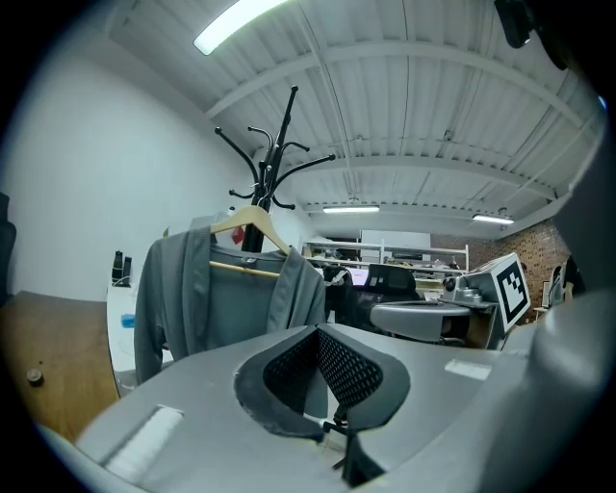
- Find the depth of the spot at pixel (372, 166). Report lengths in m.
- 1.79m.
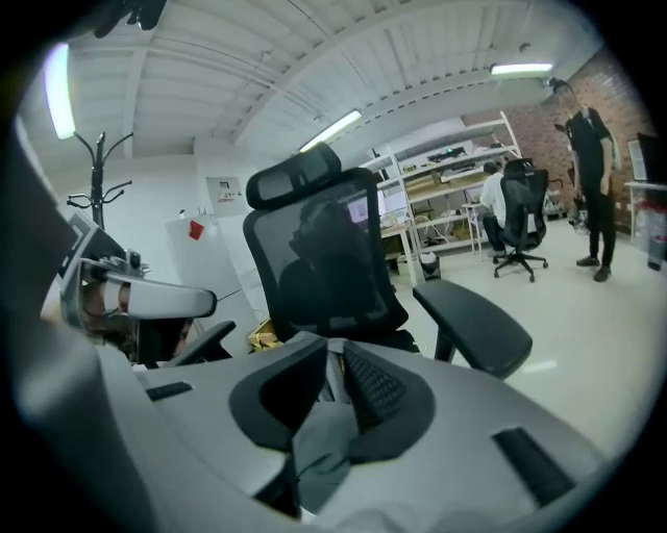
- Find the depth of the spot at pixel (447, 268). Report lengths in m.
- 1.77m.
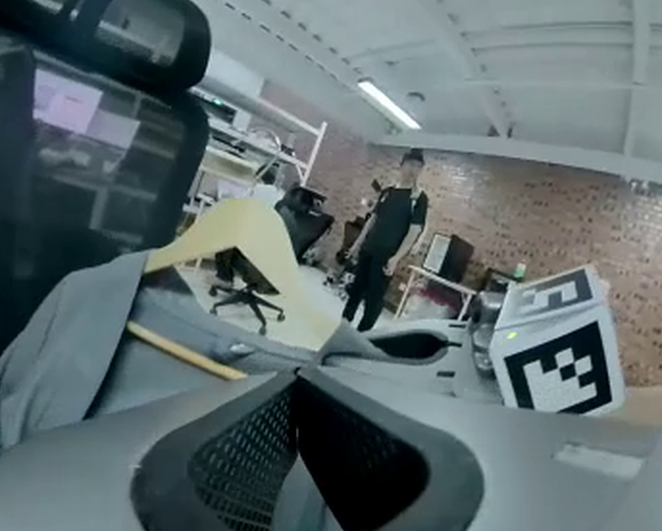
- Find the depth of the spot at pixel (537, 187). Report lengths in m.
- 2.97m.
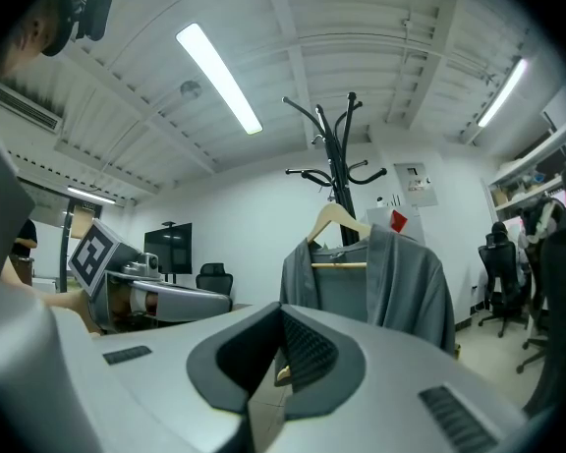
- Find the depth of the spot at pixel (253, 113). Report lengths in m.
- 1.20m.
